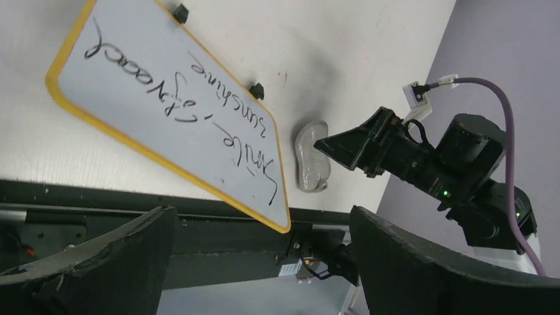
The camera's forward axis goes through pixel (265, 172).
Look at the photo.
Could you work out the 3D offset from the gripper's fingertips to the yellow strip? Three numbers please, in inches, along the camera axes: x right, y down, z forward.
-5.3, -3.1, 1.8
